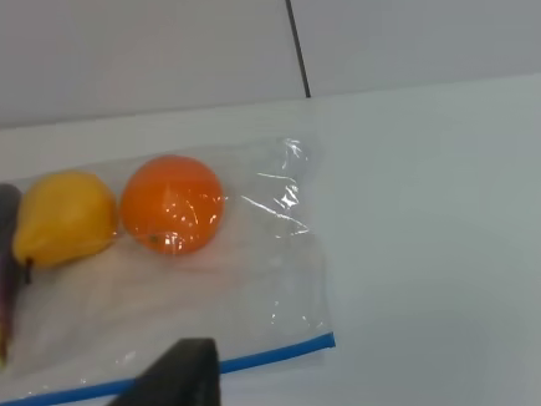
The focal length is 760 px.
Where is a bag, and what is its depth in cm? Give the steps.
Pixel: (96, 315)
Opposite edges: (18, 295), (315, 239)
Size in pixels = √((315 − 18)² + (295 − 239)²) = 302 px
Physical size ≈ 22.3 cm
Distance = focal length × physical size ÷ size in pixels = 760 × 22.3 ÷ 302 = 56.1 cm
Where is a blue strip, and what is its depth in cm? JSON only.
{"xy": [326, 338], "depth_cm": 50.3}
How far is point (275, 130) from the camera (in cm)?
70.1
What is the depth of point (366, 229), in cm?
58.4
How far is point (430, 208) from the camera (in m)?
0.595
